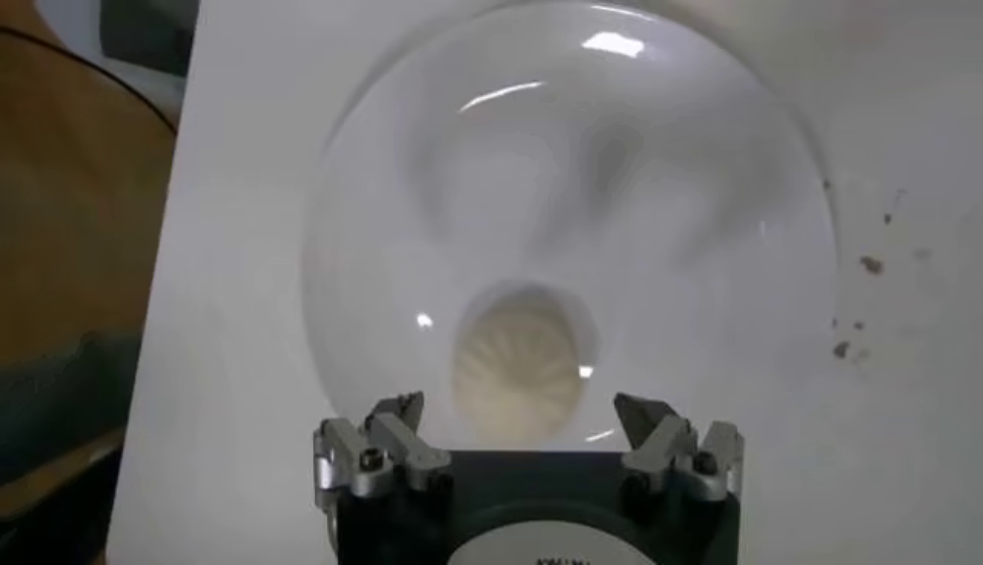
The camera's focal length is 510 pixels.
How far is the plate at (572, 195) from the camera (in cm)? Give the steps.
Real size ~ 30.5 cm
Edge pixels: (306, 226), (830, 226)
Size in pixels = 830 - 306 = 524 px
Distance from the camera = focal length * real size / size in pixels = 510 * 30.5 / 524 = 29.7 cm
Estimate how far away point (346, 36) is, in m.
0.31
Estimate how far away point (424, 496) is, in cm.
14.5
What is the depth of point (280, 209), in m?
0.33
